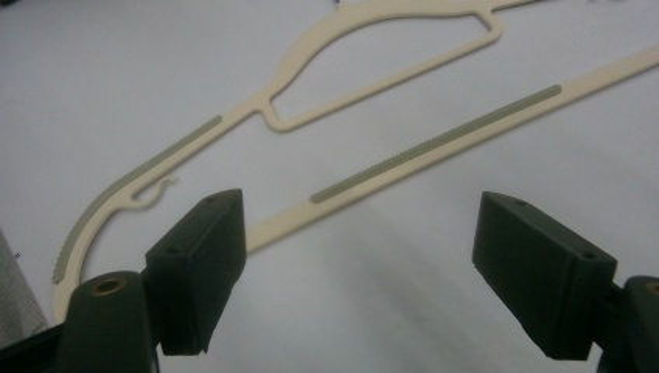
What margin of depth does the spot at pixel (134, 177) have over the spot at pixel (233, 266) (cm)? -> The gap is 10.4 cm.
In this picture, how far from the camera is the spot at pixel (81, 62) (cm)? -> The camera is 23.5 cm from the spot at pixel (81, 62).
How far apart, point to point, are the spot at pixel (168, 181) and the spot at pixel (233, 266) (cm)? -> About 12.6 cm.
